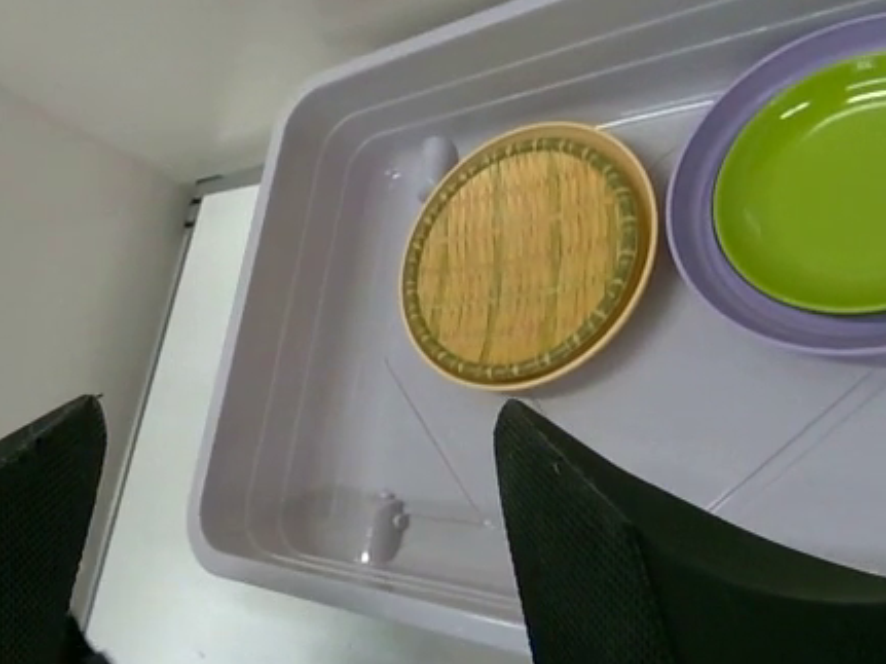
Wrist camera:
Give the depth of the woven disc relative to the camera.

57.2 centimetres

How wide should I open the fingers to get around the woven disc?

19.6 centimetres

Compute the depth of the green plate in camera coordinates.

44.1 centimetres

